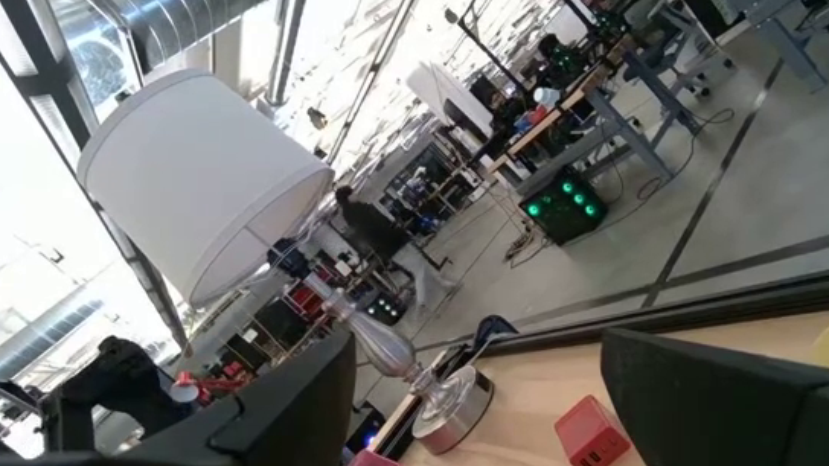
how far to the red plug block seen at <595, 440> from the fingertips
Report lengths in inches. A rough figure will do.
13

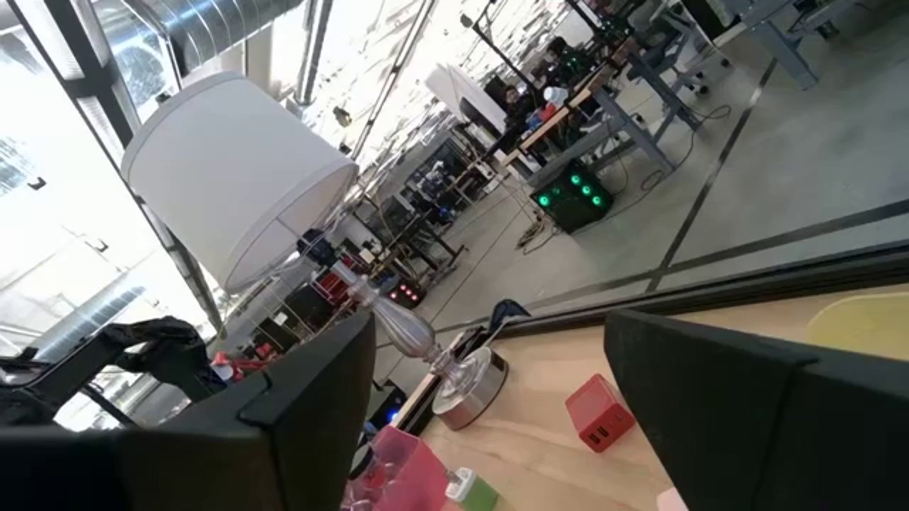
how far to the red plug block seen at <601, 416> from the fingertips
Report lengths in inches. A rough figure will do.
13

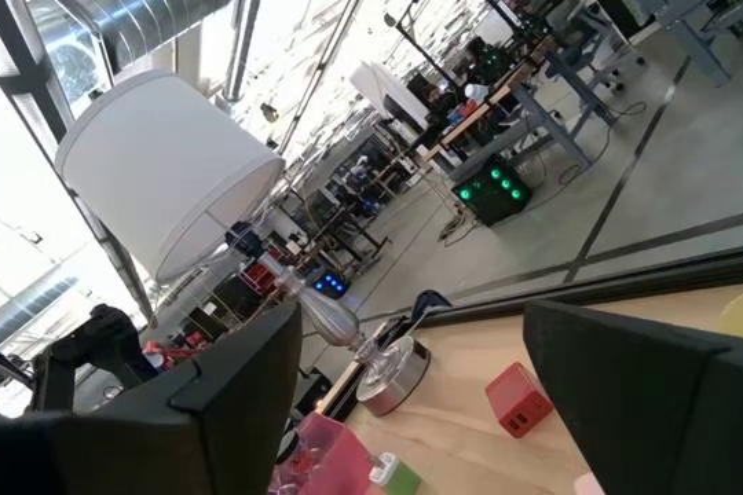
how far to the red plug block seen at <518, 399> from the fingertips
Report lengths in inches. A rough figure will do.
13

